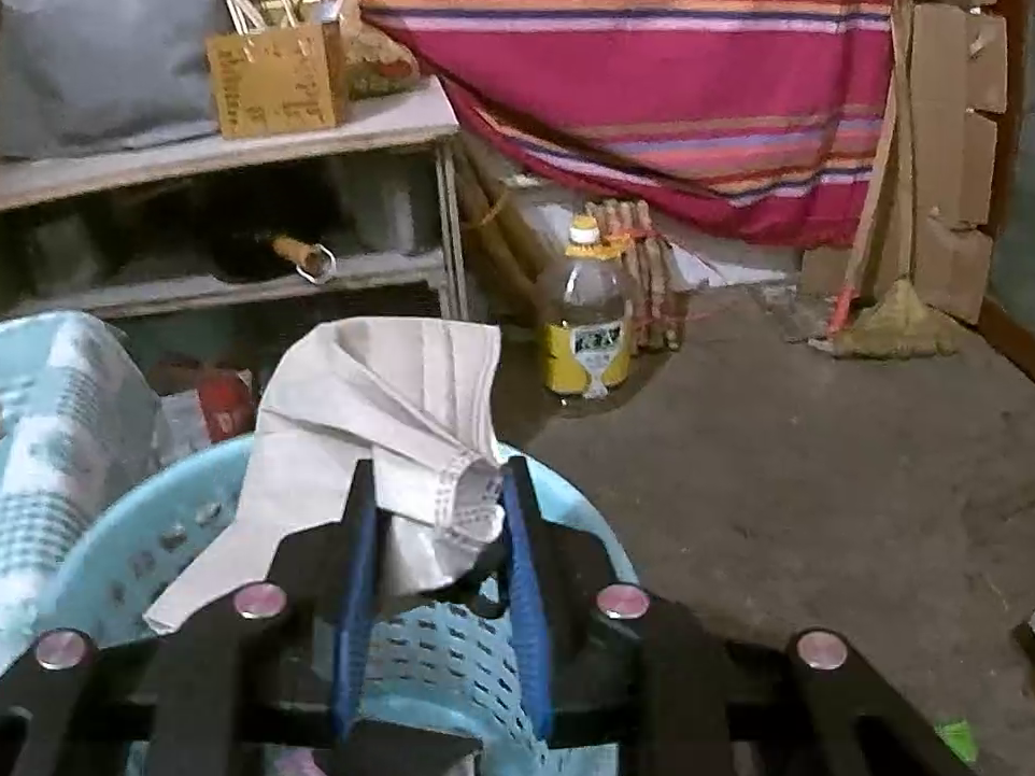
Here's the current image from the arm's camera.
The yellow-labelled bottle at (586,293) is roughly 15.4 cm across.
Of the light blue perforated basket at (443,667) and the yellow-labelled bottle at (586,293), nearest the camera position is the light blue perforated basket.
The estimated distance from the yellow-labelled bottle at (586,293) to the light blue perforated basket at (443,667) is 74.5 cm.
